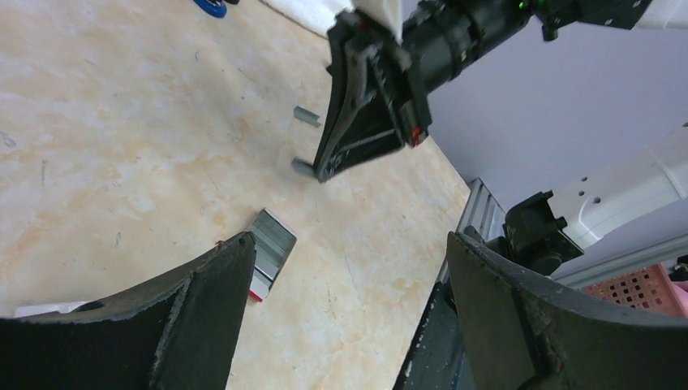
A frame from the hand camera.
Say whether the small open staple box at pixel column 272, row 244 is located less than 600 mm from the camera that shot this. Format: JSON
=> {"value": true}
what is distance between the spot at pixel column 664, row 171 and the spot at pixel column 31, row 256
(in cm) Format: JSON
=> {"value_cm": 51.9}
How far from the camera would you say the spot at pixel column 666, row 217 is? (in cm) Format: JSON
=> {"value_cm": 68.1}
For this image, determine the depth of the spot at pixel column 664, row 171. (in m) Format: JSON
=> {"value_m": 0.351}
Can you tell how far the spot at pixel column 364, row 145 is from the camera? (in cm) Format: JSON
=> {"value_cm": 29.4}
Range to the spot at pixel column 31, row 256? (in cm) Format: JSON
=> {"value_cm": 18.3}
